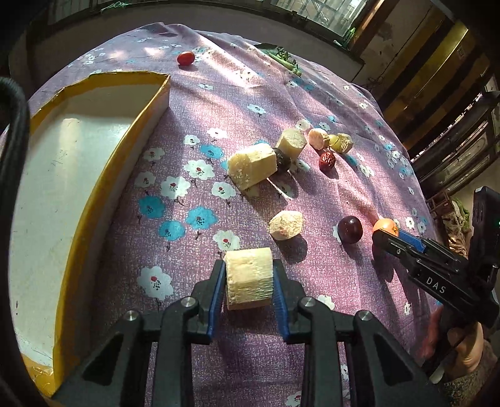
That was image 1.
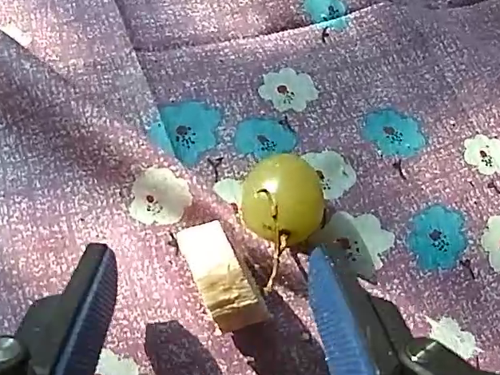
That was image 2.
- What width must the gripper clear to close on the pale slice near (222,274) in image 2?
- about 1.3 centimeters
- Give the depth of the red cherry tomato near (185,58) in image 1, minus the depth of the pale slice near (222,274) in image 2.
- 12.6 centimeters
